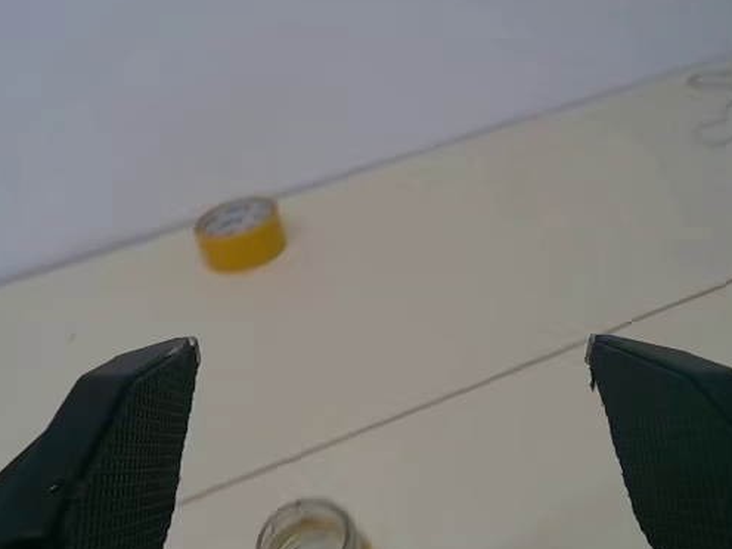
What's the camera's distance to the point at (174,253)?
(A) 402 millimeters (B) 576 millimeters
(B)
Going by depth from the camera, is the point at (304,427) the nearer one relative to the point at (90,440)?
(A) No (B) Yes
(A)
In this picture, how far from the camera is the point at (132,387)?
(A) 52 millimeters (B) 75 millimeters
(B)
